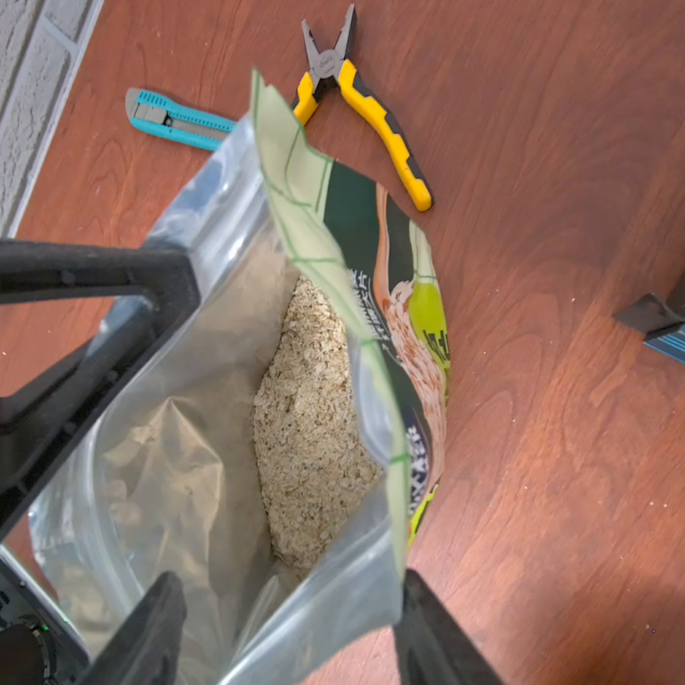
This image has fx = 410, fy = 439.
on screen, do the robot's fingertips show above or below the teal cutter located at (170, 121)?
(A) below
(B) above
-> A
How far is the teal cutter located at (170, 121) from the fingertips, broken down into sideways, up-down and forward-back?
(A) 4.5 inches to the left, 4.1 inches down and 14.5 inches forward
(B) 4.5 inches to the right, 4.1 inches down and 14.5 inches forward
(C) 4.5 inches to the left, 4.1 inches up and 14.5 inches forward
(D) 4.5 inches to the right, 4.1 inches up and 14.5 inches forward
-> C
